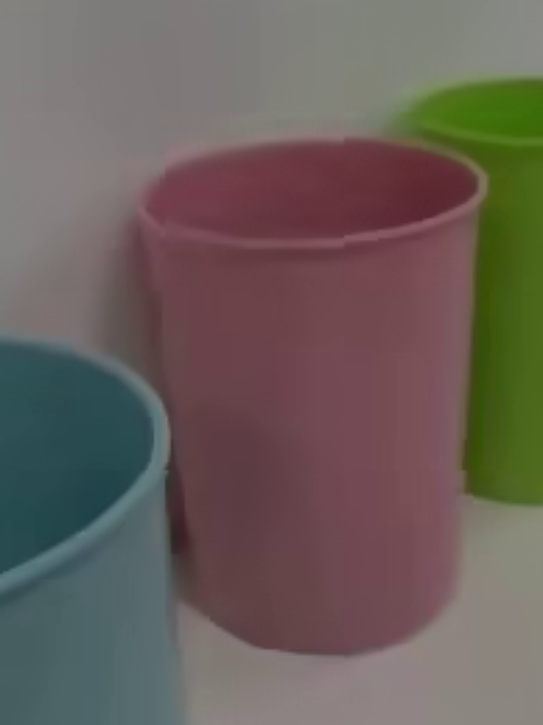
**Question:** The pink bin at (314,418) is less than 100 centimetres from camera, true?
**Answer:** Yes.

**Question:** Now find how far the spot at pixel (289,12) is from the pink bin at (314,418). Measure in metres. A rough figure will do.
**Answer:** Roughly 0.24 metres in a straight line.

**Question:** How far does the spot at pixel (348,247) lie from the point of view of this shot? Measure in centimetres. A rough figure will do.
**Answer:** I'd say 46 centimetres.

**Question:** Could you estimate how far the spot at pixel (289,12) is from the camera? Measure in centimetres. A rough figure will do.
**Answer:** The depth is 60 centimetres.

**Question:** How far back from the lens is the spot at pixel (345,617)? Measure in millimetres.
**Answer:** It's roughly 546 millimetres from the lens.

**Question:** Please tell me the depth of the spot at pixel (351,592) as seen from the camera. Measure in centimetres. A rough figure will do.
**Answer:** Estimated at 54 centimetres.

